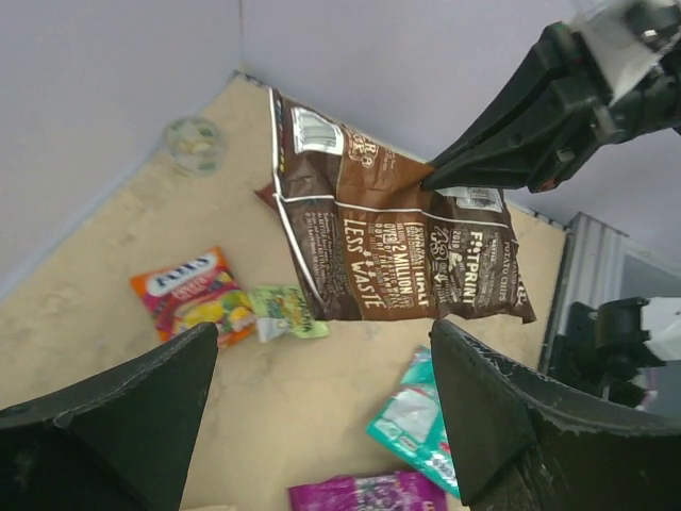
What's the range from the camera to pixel (177, 228)? Report lengths in inches. Reply in plain English.
Answer:
The camera is separated from pixel (177, 228) by 25 in.
Straight-line distance, pixel (177, 228) to pixel (277, 472)? Report lengths in inches. Reply in plain English.
Answer:
Pixel (277, 472) lies at a distance from pixel (177, 228) of about 15 in.
what depth is pixel (194, 303) at
Report lengths in inches. Reply in plain English.
Answer:
The distance between the camera and pixel (194, 303) comes out to 22 in.
Which one is closer up, pixel (278, 229) or pixel (277, 472)? Reply in plain English.
Answer:
From the camera's viewpoint, the closer of pixel (278, 229) and pixel (277, 472) is pixel (277, 472).
Pixel (627, 257) or pixel (115, 27): which one is nearer the camera? Reply in plain English.
Answer:
Of pixel (627, 257) and pixel (115, 27), nearest the camera position is pixel (115, 27).
What's the distance from my viewpoint to pixel (348, 227)? Report lengths in inches. Reply in plain English.
Answer:
In camera coordinates, pixel (348, 227) has a depth of 11 in.
Say how far pixel (348, 227) is from pixel (627, 257). Report lengths in inches. Reply in plain English.
Answer:
The straight-line distance between pixel (348, 227) and pixel (627, 257) is 27 in.
